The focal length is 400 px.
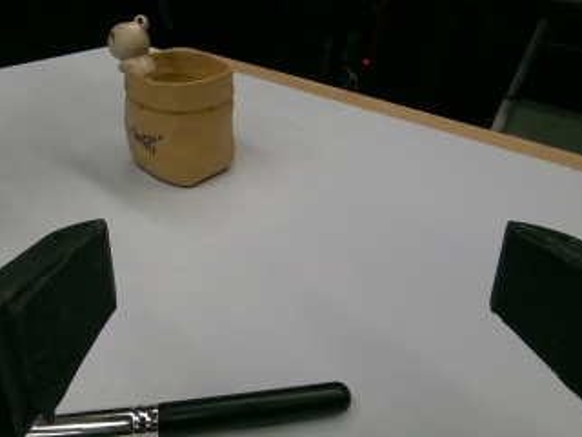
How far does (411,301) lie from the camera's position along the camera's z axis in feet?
0.70

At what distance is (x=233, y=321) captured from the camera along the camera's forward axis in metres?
0.19

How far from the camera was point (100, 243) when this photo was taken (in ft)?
0.26

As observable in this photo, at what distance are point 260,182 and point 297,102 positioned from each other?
0.17 m

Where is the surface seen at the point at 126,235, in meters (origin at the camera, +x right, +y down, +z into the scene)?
(-0.101, 0.011, 0.236)

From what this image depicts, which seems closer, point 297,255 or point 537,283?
point 537,283

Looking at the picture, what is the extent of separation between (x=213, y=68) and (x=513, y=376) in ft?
0.86

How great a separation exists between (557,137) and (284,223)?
155.3 cm

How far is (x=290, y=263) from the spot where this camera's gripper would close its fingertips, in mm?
117

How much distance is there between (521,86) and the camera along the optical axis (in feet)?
4.70

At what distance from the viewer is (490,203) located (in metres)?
0.30

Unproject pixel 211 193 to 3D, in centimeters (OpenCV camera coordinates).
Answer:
(-5.7, -1.7, 28.0)

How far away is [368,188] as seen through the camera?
0.989 ft

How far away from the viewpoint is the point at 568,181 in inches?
13.10

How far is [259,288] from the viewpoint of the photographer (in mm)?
211

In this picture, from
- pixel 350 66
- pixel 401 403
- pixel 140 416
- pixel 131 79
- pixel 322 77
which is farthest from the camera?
pixel 350 66

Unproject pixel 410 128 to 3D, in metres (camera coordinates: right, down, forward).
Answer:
(0.118, -0.089, 0.400)

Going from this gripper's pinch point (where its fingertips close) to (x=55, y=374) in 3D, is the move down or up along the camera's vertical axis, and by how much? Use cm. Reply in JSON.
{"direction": "down", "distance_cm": 2.0}

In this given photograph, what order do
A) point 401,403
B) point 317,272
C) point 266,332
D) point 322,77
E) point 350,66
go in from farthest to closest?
point 350,66 → point 322,77 → point 317,272 → point 266,332 → point 401,403

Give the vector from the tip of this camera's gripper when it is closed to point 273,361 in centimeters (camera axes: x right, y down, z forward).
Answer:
(-1.0, 5.7, 6.3)

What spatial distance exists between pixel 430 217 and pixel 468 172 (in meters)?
0.08

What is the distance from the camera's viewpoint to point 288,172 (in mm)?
313

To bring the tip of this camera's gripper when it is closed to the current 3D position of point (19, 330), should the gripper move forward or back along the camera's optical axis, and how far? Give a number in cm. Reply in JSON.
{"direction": "back", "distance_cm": 5.7}

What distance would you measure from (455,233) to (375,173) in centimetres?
8.3

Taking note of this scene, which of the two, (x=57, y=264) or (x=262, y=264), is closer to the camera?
(x=57, y=264)

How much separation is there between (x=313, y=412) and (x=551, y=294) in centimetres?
10.3

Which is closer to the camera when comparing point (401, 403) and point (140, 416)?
point (140, 416)
